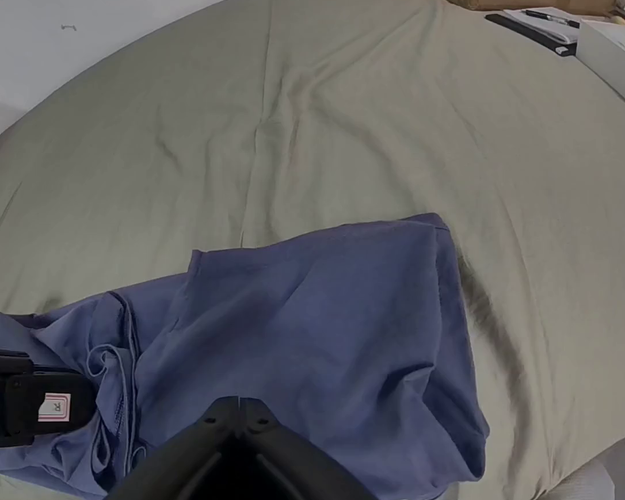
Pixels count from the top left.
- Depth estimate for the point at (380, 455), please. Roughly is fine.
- 14 cm
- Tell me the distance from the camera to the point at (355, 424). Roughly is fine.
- 15 cm
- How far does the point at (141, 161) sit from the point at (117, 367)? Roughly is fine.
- 27 cm
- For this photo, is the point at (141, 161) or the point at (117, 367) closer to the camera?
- The point at (117, 367)
